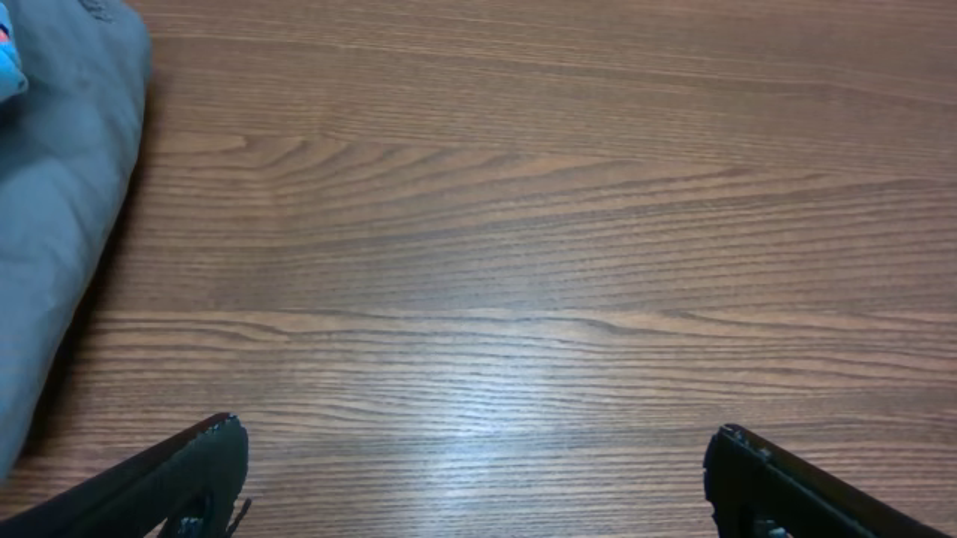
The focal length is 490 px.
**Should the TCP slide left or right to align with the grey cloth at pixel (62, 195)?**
left

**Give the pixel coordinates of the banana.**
I don't see a banana.

